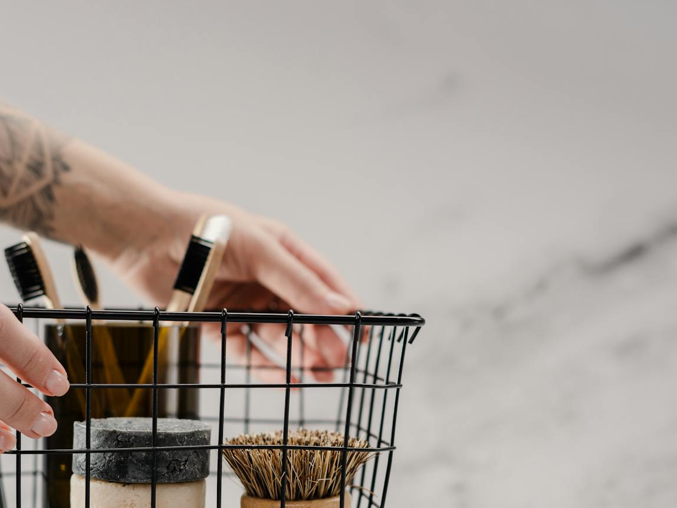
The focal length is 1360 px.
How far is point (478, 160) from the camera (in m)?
0.940
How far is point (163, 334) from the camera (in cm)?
68.8
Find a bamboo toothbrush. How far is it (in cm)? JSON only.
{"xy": [189, 288], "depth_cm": 67.1}
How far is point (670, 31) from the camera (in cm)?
95.4
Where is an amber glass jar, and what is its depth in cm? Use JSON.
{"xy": [69, 408], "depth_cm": 67.3}
